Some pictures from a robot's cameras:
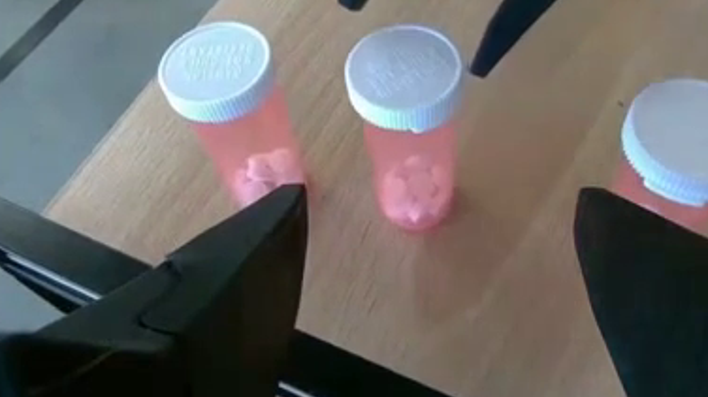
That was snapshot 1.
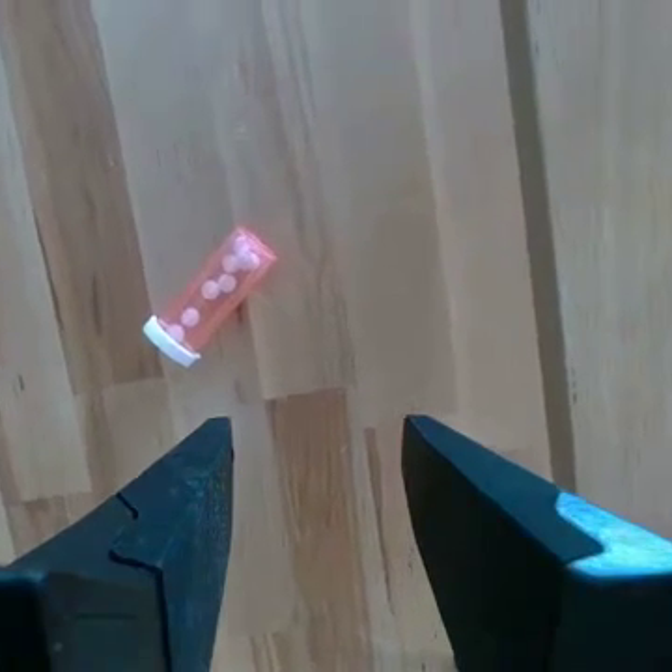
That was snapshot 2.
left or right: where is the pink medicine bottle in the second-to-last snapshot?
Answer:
left
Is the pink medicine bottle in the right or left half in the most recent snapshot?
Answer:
left
